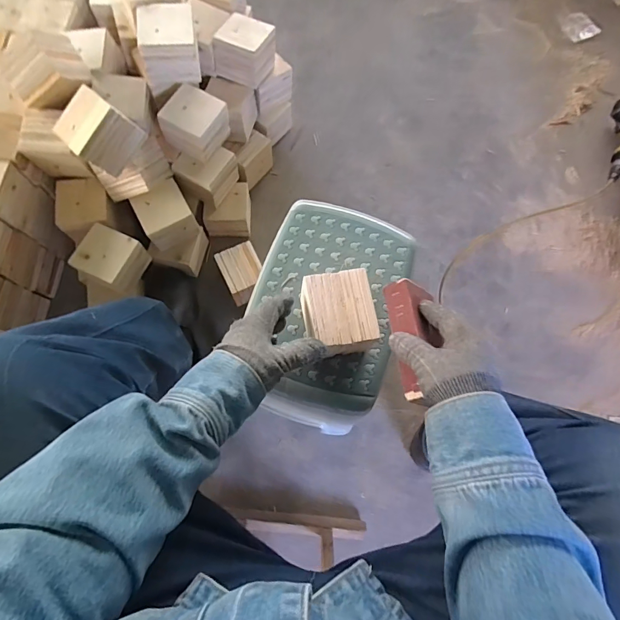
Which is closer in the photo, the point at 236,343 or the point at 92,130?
the point at 236,343

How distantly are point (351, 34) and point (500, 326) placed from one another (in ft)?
3.074

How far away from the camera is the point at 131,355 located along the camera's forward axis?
53.7 centimetres

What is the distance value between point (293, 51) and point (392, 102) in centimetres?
32.5

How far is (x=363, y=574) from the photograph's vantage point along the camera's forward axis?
1.155 ft

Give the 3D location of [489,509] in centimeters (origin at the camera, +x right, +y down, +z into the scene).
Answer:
(14.4, 15.9, 31.6)

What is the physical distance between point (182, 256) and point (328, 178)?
41.5 cm

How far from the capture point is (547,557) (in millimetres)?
299

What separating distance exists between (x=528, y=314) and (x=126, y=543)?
35.79 inches

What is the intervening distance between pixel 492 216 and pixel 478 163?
16.8 centimetres

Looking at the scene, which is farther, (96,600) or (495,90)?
(495,90)

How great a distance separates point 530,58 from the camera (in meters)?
1.124

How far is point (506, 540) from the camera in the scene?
0.310 meters

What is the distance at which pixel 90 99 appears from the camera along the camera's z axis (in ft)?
2.136

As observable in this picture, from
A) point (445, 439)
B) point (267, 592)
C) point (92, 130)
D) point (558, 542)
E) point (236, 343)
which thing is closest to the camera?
point (267, 592)

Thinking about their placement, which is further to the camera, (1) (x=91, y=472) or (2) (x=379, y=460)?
(2) (x=379, y=460)

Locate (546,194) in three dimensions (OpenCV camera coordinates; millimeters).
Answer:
(602, -295, 1007)

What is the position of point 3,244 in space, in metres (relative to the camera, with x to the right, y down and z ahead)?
(-0.569, -0.121, 0.732)

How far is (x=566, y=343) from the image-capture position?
892 millimetres

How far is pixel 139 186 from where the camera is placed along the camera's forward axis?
746 mm

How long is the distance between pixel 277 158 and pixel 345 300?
2.092 feet

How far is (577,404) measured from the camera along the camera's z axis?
868 mm

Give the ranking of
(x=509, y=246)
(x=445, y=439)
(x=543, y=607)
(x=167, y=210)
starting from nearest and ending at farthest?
(x=543, y=607) < (x=445, y=439) < (x=167, y=210) < (x=509, y=246)
